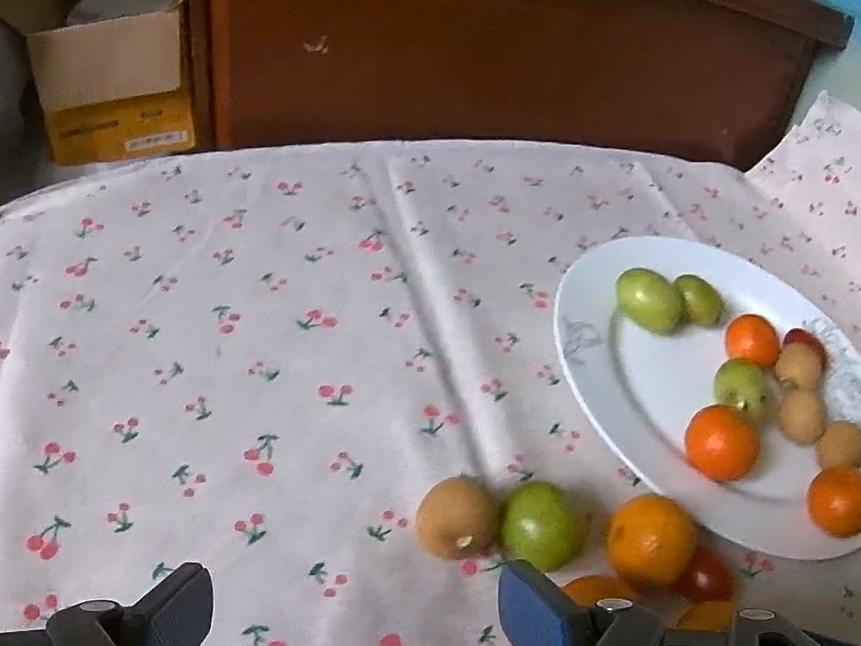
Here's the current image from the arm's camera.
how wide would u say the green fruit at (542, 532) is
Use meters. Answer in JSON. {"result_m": 0.027}
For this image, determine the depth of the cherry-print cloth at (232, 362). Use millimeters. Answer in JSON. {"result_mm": 275}
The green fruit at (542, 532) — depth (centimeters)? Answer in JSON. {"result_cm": 20.7}
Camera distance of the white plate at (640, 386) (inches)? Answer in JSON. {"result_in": 10.9}
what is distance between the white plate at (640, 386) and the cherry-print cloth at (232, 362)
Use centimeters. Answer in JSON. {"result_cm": 18.2}
